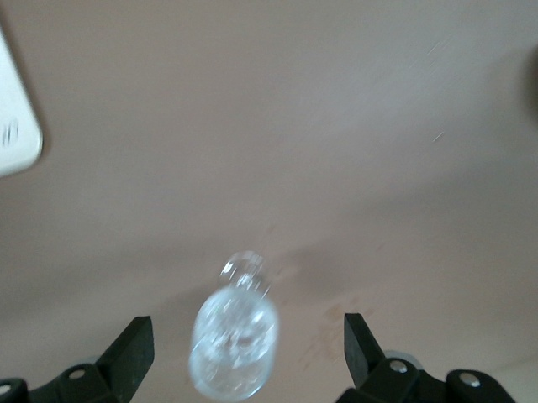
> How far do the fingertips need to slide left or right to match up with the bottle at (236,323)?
1.9 centimeters left
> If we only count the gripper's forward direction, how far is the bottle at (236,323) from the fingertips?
About 12.4 centimeters
